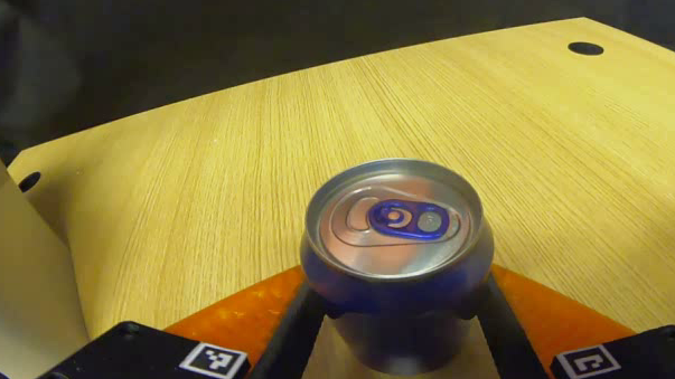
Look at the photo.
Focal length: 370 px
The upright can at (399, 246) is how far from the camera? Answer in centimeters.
11 cm or so.

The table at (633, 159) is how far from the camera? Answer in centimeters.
About 23 cm from the camera.

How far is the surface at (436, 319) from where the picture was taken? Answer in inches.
4 in.

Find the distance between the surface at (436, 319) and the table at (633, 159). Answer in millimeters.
Roughly 262 mm.

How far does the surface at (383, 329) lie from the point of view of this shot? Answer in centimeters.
It's 12 cm away.

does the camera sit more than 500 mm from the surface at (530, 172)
no

